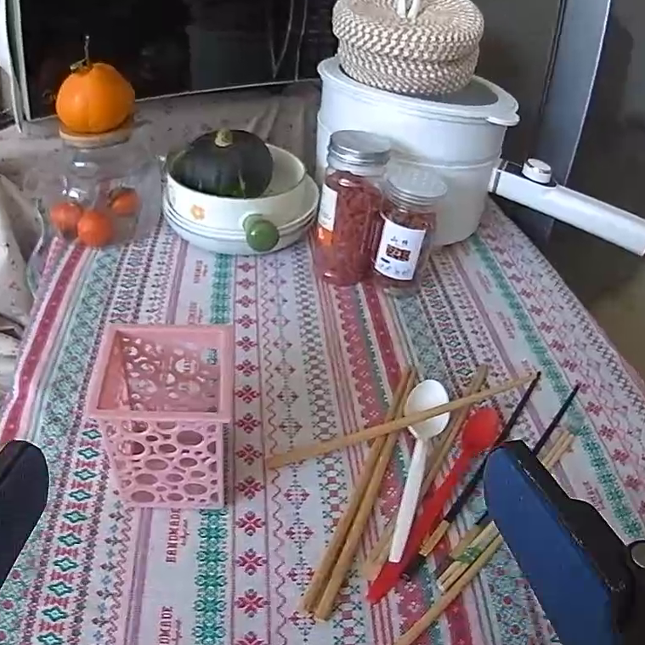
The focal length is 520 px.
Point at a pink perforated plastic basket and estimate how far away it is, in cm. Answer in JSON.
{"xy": [159, 398], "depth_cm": 34.8}
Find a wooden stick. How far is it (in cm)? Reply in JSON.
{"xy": [414, 633], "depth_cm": 24.7}
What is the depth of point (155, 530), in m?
0.30
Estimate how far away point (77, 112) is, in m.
0.47
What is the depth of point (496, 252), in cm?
60.4
